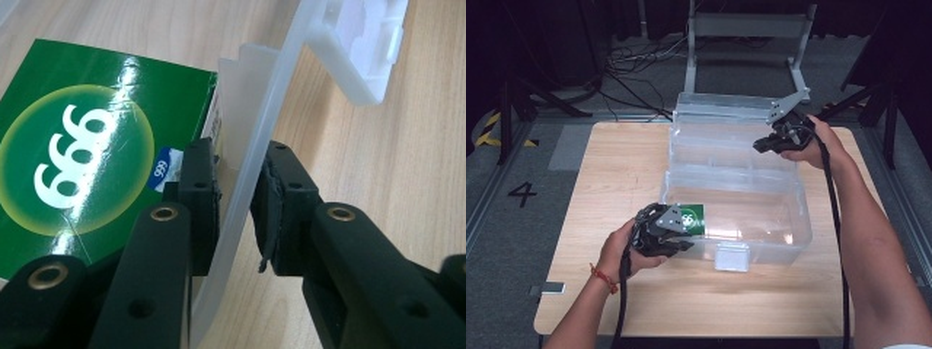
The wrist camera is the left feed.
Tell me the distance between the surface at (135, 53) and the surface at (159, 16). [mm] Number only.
35

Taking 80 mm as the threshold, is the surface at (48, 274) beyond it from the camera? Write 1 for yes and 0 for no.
0

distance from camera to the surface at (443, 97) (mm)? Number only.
201

